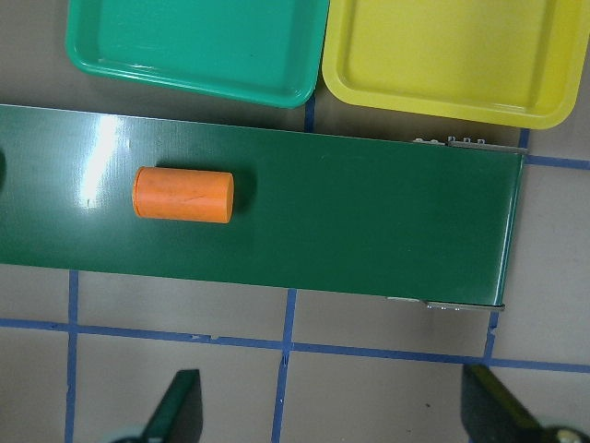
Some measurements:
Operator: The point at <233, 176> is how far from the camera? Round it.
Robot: 41cm.
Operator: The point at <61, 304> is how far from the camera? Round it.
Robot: 49cm.
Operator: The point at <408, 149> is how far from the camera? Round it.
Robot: 40cm.
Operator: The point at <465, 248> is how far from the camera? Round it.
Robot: 42cm.
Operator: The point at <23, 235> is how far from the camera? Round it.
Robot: 41cm.
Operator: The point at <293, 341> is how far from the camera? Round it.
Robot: 50cm.
